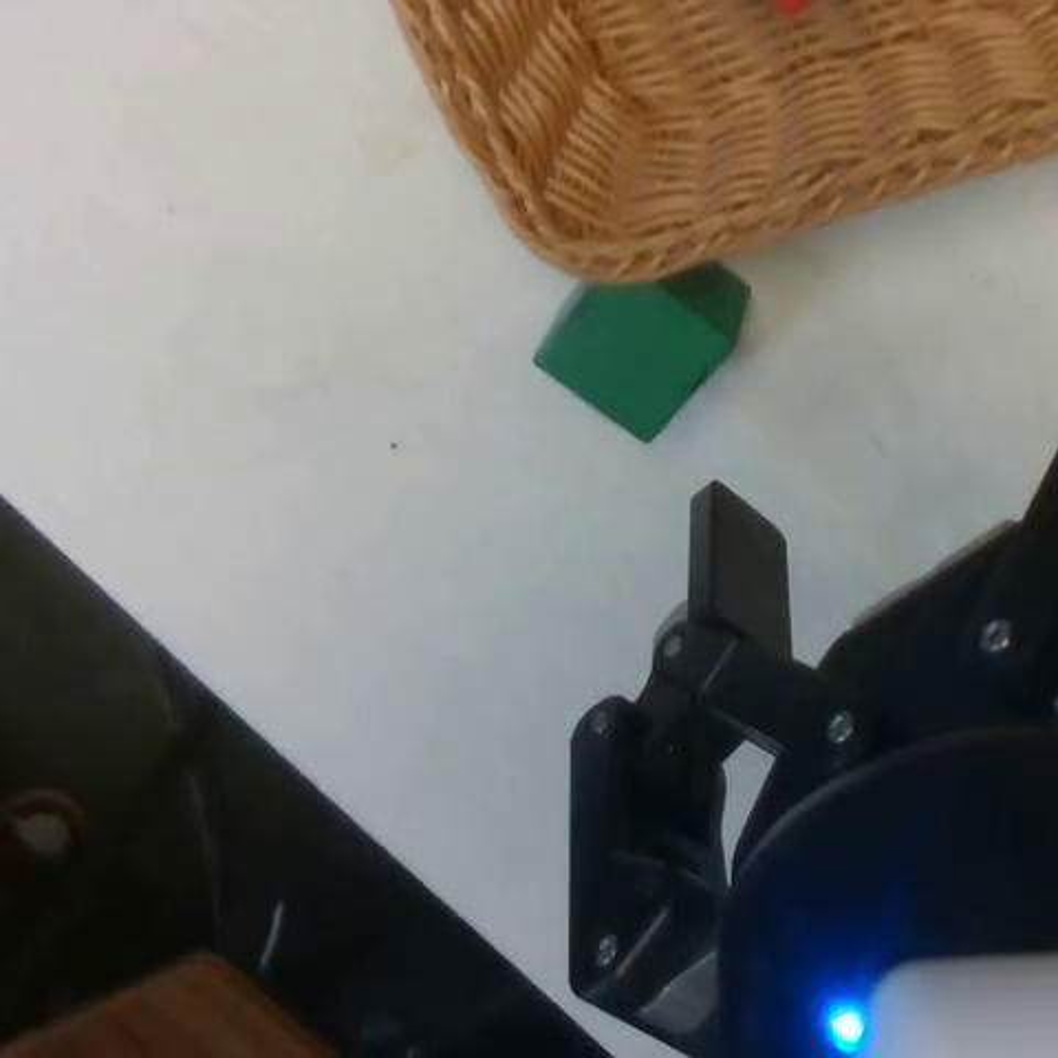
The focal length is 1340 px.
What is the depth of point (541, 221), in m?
0.400
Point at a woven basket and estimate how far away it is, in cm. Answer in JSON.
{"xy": [649, 137], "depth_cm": 42.6}
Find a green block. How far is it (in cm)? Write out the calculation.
Pixel: (640, 347)
Endpoints: (589, 285), (709, 375)
Span in pixels = sqrt((709 - 589)**2 + (375 - 285)**2) = 150 px
True span ~ 4.8 cm
Depth = focal length * true span / span in pixels = 1340 * 4.8 / 150 = 42.9 cm
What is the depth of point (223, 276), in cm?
49.4
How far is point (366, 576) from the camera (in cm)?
56.3
